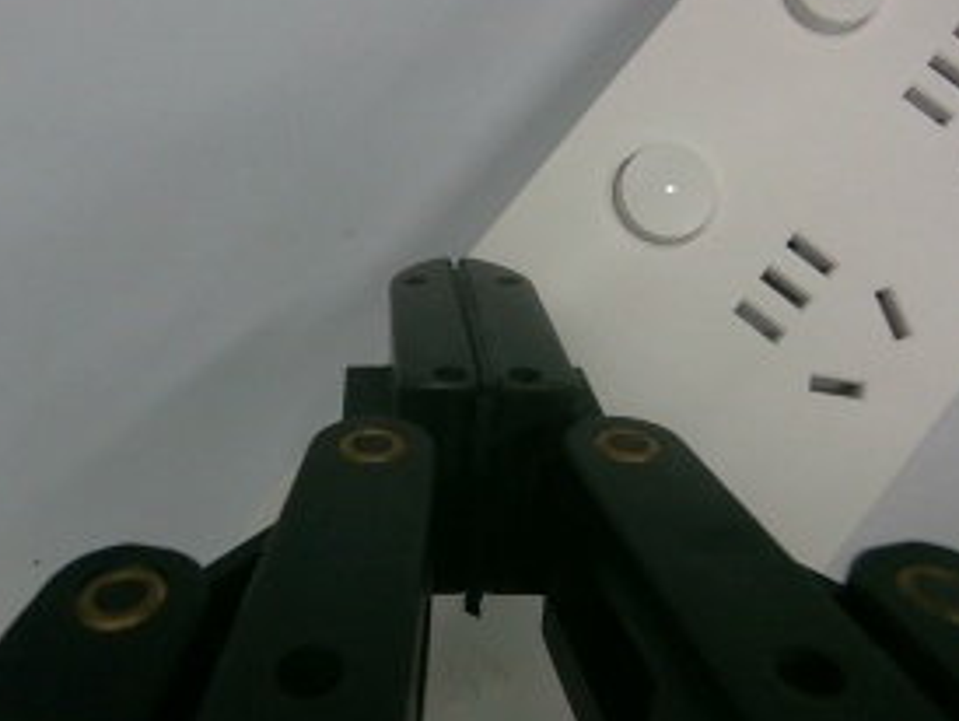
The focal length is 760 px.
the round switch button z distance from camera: 4.4 inches.
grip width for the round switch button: 0.6 inches.
